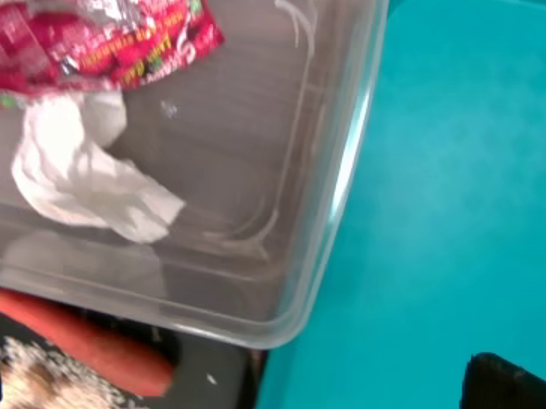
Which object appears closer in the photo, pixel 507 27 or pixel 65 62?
pixel 65 62

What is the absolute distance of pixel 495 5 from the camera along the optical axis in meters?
0.282

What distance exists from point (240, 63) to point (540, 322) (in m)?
0.232

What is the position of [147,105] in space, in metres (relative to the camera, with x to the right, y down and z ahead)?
(-0.077, -0.060, 0.292)

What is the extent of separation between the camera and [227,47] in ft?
0.943

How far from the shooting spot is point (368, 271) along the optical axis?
298mm

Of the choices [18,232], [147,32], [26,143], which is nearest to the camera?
[26,143]

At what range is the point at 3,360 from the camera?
1.010 feet

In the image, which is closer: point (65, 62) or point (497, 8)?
point (65, 62)

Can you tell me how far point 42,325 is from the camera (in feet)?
0.939

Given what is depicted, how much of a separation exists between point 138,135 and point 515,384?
0.254 m

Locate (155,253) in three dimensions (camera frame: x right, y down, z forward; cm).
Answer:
(-7.2, 3.0, 29.2)

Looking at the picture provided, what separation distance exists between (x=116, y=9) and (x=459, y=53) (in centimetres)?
19.2

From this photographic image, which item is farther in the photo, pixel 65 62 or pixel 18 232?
pixel 18 232

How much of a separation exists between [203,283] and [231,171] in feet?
0.232

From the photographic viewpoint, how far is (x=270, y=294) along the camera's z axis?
286 millimetres

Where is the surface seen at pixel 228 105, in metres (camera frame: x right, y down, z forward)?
(-0.027, -0.059, 0.291)

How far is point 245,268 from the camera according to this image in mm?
296

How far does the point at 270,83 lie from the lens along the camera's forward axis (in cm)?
28.9

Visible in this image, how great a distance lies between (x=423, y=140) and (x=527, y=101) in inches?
2.38

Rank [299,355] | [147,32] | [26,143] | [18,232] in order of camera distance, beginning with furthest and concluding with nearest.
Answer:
1. [299,355]
2. [18,232]
3. [147,32]
4. [26,143]

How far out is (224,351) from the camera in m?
0.304

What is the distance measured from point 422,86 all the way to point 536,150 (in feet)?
0.243
